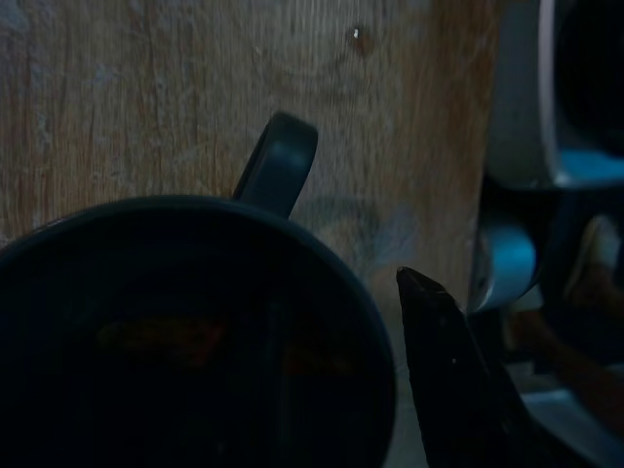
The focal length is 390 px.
Next: the spot at pixel (x=556, y=121) or the dark mug at pixel (x=185, y=331), which is closer to the camera?
(1) the dark mug at pixel (x=185, y=331)
(2) the spot at pixel (x=556, y=121)
1
Next: the spot at pixel (x=178, y=40) or the spot at pixel (x=522, y=242), which is closer to the camera?
(1) the spot at pixel (x=522, y=242)
(2) the spot at pixel (x=178, y=40)
2
Next: the spot at pixel (x=172, y=52) or the spot at pixel (x=430, y=158), which is closer to the camera?
(1) the spot at pixel (x=172, y=52)
(2) the spot at pixel (x=430, y=158)
1
How far is the spot at pixel (x=392, y=90) from me, looking through this camera?
(1) 3 inches
(2) 6 inches
2
Could you estimate how far the spot at pixel (x=209, y=91) is from the camera?
(1) 23 inches
(2) 11 inches
(3) 6 inches
3
